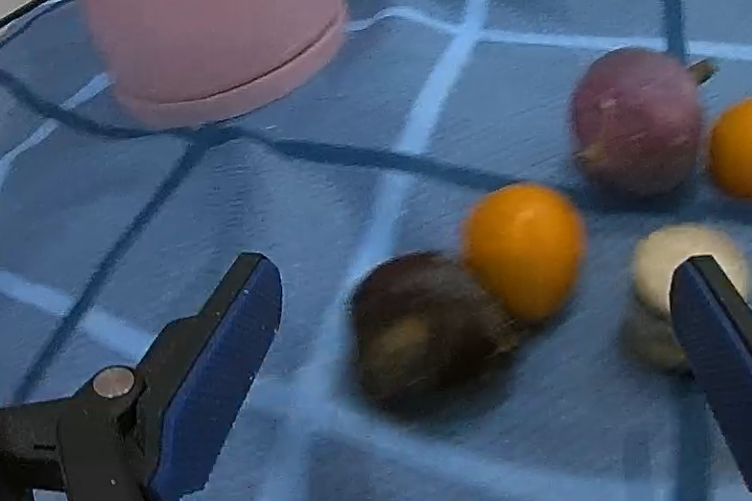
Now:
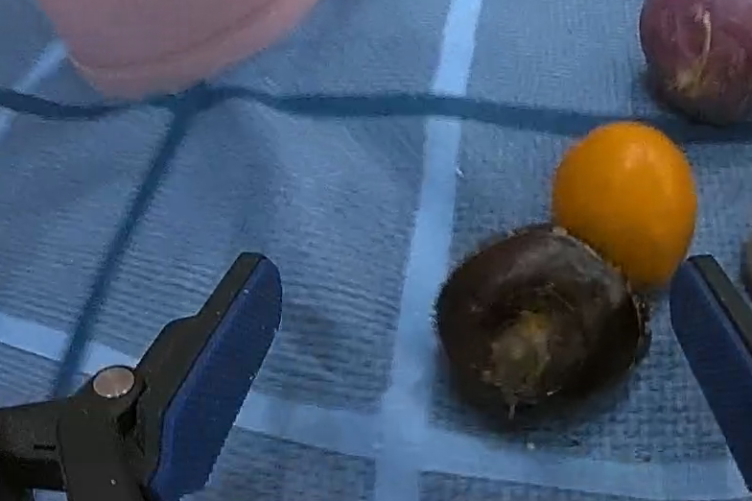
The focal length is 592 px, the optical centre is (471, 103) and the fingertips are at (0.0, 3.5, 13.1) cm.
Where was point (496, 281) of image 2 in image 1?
[385, 292]
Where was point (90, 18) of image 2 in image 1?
[133, 56]
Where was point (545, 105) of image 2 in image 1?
[489, 168]
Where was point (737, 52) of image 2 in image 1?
[638, 133]
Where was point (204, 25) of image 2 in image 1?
[226, 75]
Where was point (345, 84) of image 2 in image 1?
[329, 136]
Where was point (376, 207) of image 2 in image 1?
[332, 233]
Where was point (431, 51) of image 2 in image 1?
[402, 116]
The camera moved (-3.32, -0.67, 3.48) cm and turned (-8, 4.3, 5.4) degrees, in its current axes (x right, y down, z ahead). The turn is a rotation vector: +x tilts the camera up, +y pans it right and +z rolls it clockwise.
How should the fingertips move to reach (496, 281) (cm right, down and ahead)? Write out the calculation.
Same point in image 1: (385, 292)
Lens distortion: small
With the camera's turn undone = (385, 292) rotated by (8, -4.3, -5.4) degrees = (357, 215)
Disparity in x = 357 − 496 = -139 px
Pixels from centre = 357 − 471 = -114 px
Depth = (focal length × move right − pixels from centre × move ahead) / disparity = (592 × (-3.32) − (-114) × 3.48) / (-139) = (-1965.44 − (-396.72)) / (-139) = -1568.72 / (-139) = 11.3 cm
Right of the camera = (x − centre x) × depth / focal length = (496 − 471) × 11.3 / 592 = 0.5 cm
Down from the camera = (y − centre y) × depth / focal length = (281 − 103) × 11.3 / 592 = 3.4 cm
From the fingertips = (right, down, depth) − fingertips = (0.5, 3.4, 11.3) − (0.0, 3.5, 13.1) = (0.5, -0.1, -1.8) cm
Between the fingers? yes
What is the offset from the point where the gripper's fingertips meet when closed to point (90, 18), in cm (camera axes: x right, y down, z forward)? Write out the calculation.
Same point in image 1: (133, 56)
Lens distortion: too large to triangulate
Estimated depth ≈ 18.9 cm
Right of the camera ≈ -14.4 cm
Down from the camera ≈ -3.2 cm
From the fingertips = (right, down, depth) − fingertips = (-14.4, -3.2, 18.9) − (0.0, 3.5, 13.1) = (-14.4, -6.7, 5.8) cm
Between the fingers? no
